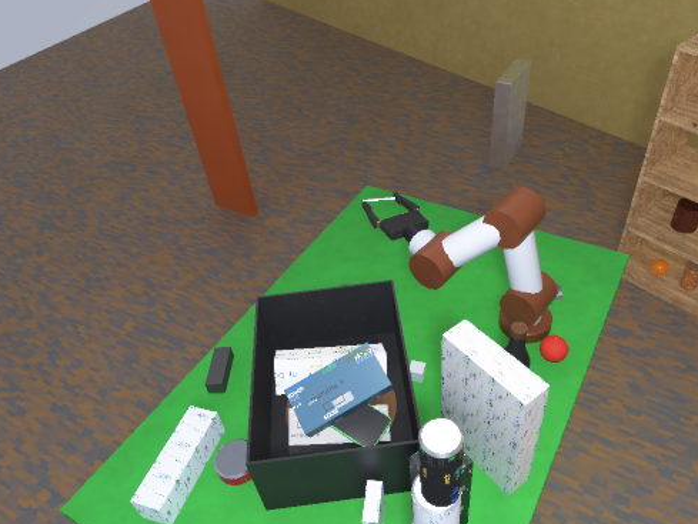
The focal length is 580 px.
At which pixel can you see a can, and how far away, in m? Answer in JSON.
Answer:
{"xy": [233, 463], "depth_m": 1.113}

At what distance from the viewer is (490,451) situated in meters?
1.02

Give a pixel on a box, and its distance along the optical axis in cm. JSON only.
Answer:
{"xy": [179, 466], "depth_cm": 108.4}

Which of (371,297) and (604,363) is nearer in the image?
(371,297)

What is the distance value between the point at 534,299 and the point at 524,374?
1.226ft

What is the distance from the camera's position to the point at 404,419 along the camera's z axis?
118.0cm

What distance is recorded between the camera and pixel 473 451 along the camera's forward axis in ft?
3.54

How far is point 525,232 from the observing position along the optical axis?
1.13 meters

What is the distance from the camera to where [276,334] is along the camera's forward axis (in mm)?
1336

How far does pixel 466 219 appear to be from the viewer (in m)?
1.65

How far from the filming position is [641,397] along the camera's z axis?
1872 millimetres

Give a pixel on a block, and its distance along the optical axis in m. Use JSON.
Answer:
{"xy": [219, 370], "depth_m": 1.291}

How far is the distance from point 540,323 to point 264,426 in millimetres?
649

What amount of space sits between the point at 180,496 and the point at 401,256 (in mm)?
807

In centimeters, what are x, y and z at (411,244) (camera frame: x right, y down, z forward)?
(14.2, -3.8, 127.3)

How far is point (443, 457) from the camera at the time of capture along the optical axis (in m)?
0.65

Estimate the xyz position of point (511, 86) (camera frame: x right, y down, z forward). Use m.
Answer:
(0.750, -0.801, 2.626)

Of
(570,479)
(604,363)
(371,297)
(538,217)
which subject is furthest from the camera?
(604,363)

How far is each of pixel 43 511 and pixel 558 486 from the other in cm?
158.7
